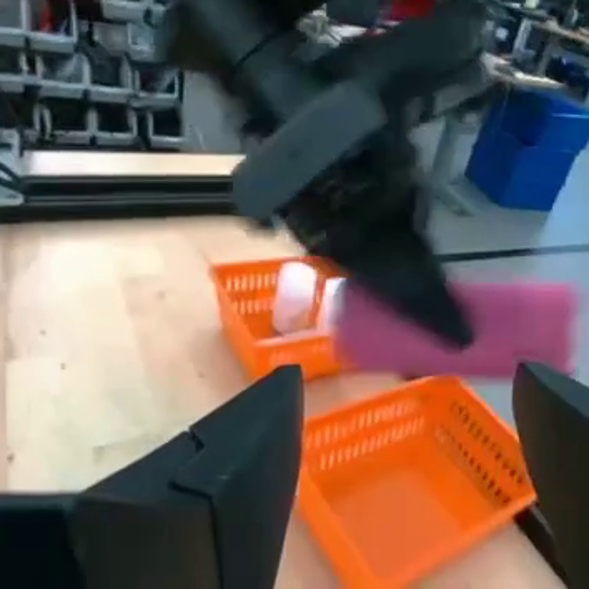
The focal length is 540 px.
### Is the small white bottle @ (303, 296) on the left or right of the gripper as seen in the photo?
left

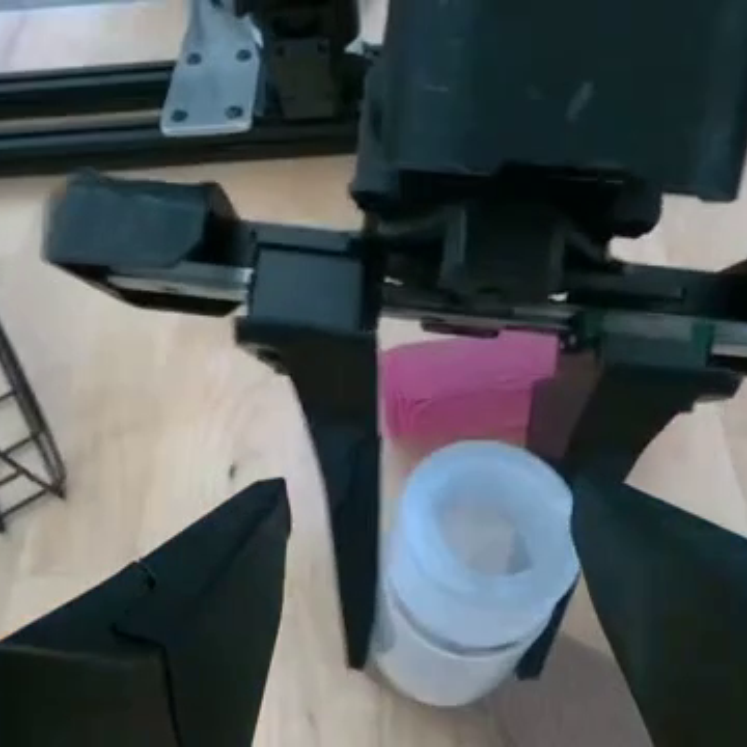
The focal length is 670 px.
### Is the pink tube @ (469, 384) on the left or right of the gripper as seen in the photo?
right

